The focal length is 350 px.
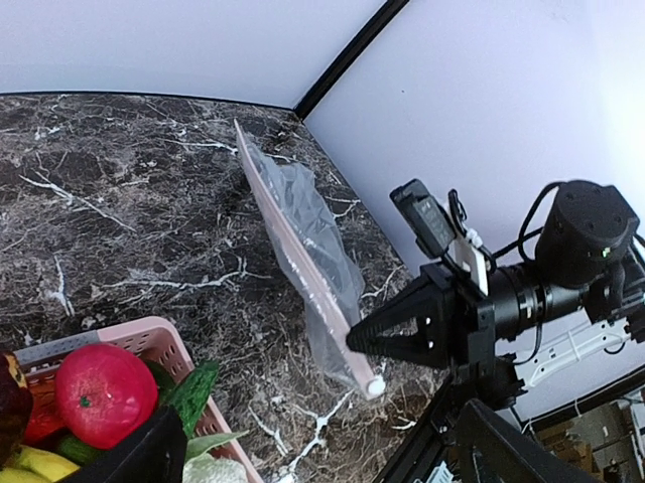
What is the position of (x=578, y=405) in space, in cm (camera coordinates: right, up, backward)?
(60.5, -37.1, -56.6)

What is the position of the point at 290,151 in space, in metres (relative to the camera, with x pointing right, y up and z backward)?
(-0.049, 0.192, -0.712)

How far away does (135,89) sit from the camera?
52.2 cm

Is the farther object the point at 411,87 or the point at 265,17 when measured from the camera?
the point at 411,87

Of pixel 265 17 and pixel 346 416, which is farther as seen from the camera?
pixel 265 17

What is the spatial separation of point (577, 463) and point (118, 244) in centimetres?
369.6

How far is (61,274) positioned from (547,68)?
0.86 meters

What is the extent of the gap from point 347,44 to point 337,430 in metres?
0.82

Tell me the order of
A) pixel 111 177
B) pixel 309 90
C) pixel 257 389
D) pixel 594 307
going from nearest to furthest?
pixel 594 307 → pixel 257 389 → pixel 111 177 → pixel 309 90

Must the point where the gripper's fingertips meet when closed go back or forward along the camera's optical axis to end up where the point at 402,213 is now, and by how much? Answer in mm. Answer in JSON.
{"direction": "forward", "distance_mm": 138}

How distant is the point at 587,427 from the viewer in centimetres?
224.3

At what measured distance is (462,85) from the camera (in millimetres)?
650

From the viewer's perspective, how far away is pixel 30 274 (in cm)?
26.8

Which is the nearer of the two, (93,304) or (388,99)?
(93,304)

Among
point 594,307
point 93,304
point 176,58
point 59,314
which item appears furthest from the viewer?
point 176,58

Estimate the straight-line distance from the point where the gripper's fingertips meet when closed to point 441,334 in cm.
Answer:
16.9

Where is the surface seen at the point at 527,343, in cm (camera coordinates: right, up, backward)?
(47.5, -22.5, -64.7)

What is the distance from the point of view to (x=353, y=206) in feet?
2.42

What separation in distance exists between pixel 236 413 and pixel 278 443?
0.196 feet

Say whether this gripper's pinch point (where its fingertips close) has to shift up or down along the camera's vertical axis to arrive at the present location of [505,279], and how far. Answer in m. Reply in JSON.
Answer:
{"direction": "up", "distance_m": 0.026}

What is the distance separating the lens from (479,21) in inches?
23.16

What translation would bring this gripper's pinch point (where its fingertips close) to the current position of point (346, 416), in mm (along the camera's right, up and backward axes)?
(40, -173, -321)

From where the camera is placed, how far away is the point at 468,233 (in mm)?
218

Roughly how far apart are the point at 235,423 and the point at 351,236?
0.42m

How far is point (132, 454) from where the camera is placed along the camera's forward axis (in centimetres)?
6.3

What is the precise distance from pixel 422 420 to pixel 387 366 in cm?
11.2

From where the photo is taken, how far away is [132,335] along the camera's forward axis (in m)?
0.24
